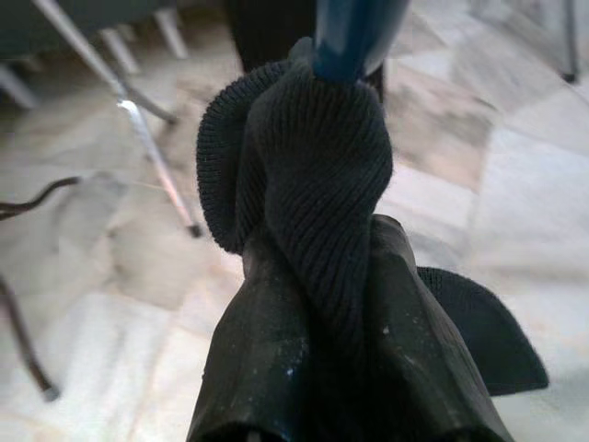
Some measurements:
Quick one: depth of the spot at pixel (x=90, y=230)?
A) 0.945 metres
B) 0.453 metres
A

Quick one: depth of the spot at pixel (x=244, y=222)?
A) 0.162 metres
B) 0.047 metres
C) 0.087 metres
C

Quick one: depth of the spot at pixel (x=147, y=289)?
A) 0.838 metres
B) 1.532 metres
A

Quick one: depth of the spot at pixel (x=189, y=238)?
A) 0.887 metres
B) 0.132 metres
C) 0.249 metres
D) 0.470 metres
A

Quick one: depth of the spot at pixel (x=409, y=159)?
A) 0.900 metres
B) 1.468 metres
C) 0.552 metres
A

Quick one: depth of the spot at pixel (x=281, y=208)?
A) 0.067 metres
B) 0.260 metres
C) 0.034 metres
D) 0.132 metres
A

